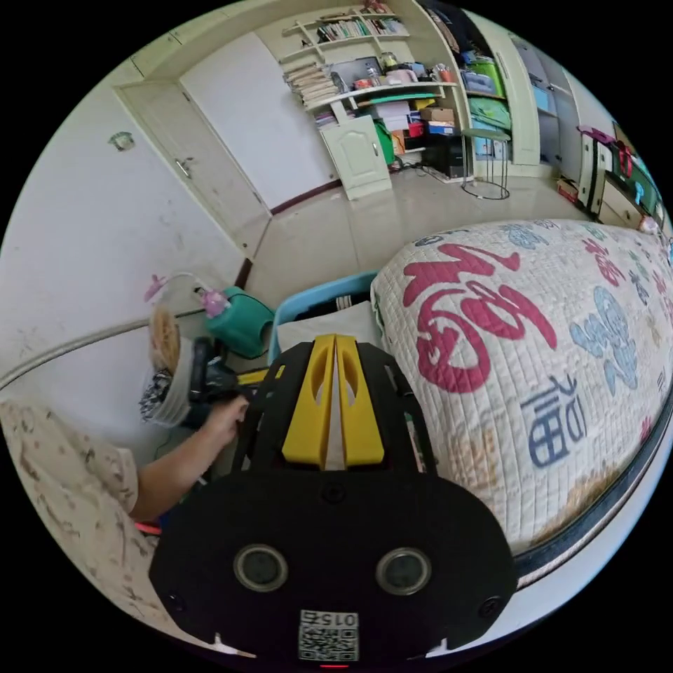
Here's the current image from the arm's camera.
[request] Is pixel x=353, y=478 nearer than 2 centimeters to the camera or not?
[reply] no
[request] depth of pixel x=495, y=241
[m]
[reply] 0.247 meters
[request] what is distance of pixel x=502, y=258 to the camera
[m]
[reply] 0.225 meters
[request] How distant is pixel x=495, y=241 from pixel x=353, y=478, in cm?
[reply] 40.4 centimeters
